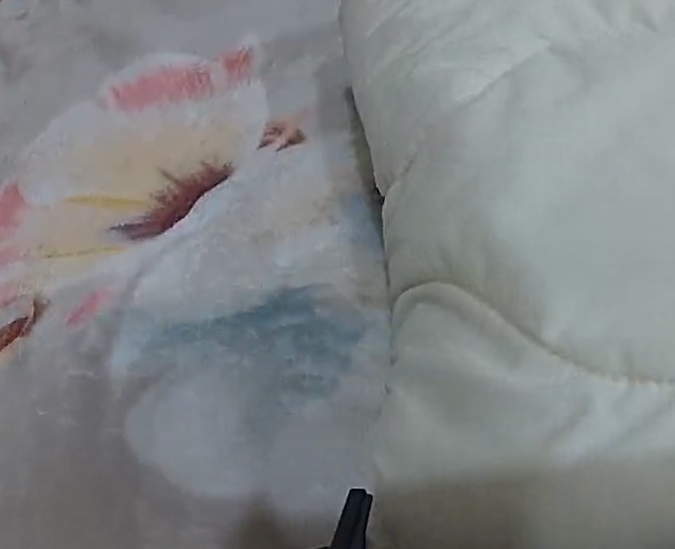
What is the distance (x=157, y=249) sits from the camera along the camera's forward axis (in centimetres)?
22.3

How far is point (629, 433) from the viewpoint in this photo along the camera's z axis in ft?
0.261

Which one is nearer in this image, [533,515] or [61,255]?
[533,515]

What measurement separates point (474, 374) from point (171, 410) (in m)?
0.099

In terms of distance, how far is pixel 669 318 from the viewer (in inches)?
3.40

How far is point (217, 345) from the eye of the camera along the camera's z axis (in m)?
0.177

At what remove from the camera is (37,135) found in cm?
31.2

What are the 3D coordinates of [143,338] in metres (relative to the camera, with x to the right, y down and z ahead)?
(-0.063, 0.019, 0.189)

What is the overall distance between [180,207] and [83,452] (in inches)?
4.41

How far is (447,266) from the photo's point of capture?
114 millimetres

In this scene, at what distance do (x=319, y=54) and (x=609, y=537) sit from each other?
264mm

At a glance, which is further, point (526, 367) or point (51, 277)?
point (51, 277)

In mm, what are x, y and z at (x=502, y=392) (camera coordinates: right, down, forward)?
(26, 19, 92)

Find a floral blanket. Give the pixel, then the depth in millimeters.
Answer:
(99, 258), 231 millimeters

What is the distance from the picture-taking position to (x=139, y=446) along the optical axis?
15.7cm

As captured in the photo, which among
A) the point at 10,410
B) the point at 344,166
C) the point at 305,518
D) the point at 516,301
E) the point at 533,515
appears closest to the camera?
the point at 533,515

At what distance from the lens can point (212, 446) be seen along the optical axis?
0.494 feet
